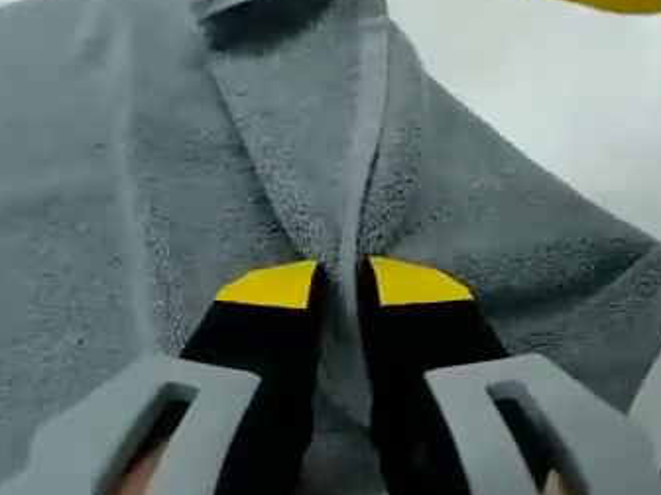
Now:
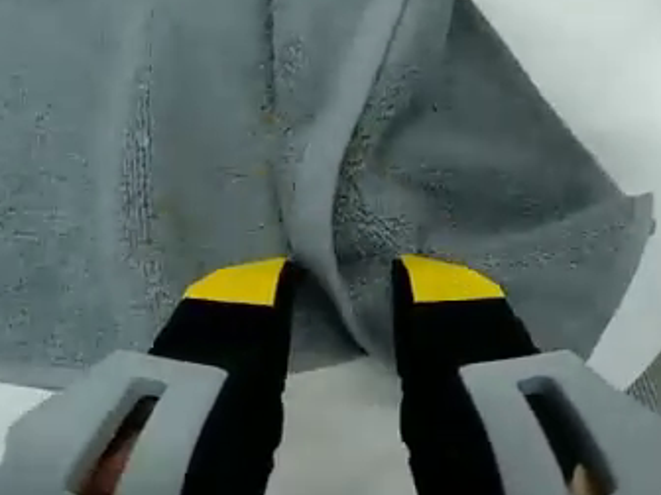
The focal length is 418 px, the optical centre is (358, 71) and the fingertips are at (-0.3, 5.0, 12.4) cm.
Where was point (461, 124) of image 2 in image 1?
[465, 225]
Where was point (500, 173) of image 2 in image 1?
[523, 263]
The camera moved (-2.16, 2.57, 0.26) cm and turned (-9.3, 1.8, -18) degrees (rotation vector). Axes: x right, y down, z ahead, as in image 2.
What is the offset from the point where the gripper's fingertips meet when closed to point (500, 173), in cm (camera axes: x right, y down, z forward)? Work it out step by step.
Same point in image 1: (523, 263)
Lens distortion: large, but it has little effect on this depth
With the camera's turn undone = (523, 263) rotated by (9.3, -1.8, 18) degrees = (446, 221)
Shift in x = 446 - 500 = -54 px
Pixels from centre = 446 - 358 = 88 px
Depth = (focal length * move right - pixels from centre * move ahead) / shift = (418 * (-2.16) - 88 * 0.26) / (-54) = (-902.88 - 22.88) / (-54) = -925.76 / (-54) = 17.1 cm
Right of the camera ≈ 6.2 cm
Down from the camera ≈ 4.5 cm
Offset = (right, down, depth) - fingertips = (6.2, 4.5, 17.1) - (-0.3, 5.0, 12.4) = (6.5, -0.5, 4.7) cm
Would the fingertips close on that exact spot? no
